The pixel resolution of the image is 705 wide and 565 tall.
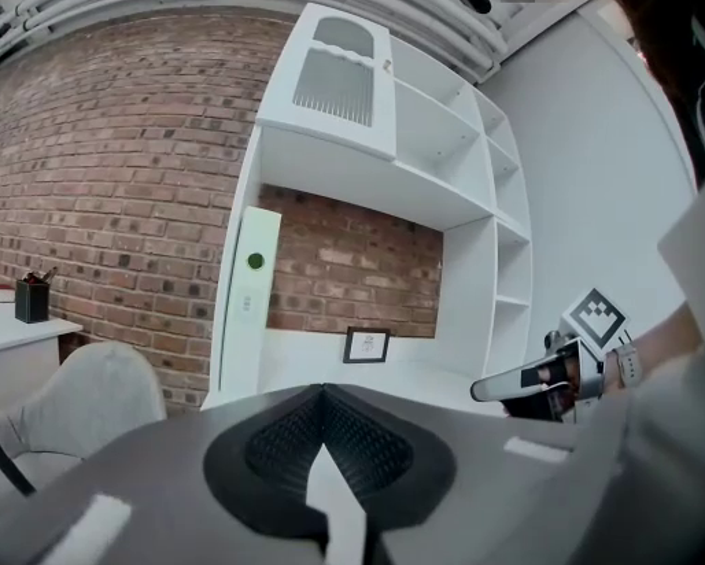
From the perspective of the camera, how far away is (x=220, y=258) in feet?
1.807

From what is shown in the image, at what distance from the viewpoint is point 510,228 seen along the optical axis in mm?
641

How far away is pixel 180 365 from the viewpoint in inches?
19.22

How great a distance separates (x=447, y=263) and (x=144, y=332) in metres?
1.078

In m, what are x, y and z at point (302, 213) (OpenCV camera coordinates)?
(-0.164, -0.234, 0.659)

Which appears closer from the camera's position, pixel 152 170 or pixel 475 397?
pixel 475 397

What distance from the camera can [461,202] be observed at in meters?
0.564

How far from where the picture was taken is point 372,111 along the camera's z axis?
0.406 m

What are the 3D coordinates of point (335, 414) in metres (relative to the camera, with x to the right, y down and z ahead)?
(-0.007, 0.066, 0.092)

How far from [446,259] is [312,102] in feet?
2.229

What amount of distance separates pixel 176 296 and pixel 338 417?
2.163ft

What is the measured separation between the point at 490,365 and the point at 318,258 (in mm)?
830

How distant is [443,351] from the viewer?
72.4cm

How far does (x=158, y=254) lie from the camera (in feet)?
1.534

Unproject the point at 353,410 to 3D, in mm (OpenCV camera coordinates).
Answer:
(1, 56, 82)

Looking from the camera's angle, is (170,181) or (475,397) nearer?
(475,397)

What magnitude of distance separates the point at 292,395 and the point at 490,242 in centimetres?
72.3

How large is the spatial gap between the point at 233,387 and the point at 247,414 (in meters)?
0.283

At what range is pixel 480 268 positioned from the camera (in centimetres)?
63.5

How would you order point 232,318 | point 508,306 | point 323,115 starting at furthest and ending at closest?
point 508,306, point 323,115, point 232,318

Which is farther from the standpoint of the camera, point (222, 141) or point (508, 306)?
point (508, 306)

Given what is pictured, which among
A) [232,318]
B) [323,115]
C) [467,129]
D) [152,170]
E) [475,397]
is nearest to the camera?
[475,397]

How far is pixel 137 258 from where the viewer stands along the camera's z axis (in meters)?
0.437
